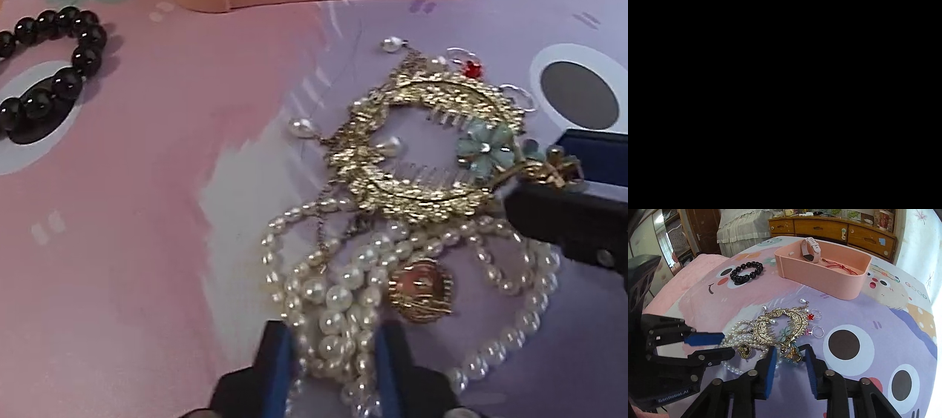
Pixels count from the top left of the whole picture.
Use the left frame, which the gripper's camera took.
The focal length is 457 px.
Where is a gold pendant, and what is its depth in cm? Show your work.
Pixel: (422, 289)
Edges: (420, 259), (420, 324)
Size in pixels = 324 - 259 = 65 px
Actual size: about 2.0 cm
Depth = focal length * actual size / size in pixels = 457 * 2.0 / 65 = 14.1 cm
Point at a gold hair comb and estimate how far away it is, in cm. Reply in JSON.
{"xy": [422, 145], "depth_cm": 16.5}
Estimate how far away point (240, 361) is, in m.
0.130
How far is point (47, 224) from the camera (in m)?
0.152
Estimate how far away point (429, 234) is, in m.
0.146
